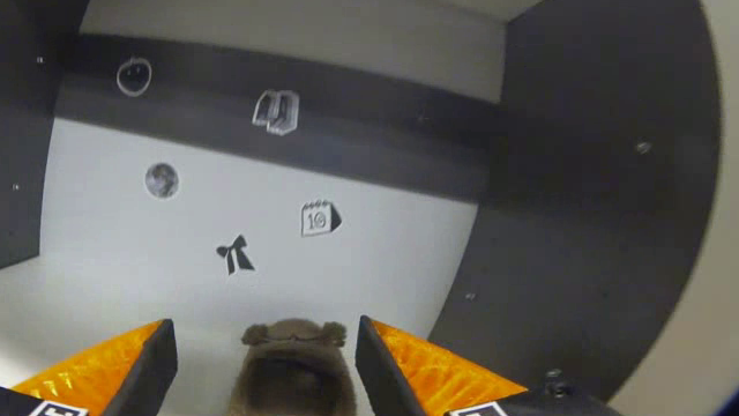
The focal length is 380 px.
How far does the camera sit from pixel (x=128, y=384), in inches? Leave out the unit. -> 3.3
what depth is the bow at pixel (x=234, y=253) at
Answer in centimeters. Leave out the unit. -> 36.9
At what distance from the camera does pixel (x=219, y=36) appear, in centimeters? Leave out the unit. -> 31.9
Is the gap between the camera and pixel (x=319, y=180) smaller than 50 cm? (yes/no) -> Yes
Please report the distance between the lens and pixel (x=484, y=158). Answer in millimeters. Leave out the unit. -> 391
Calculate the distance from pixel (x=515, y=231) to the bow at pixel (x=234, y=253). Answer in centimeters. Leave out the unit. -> 27.9
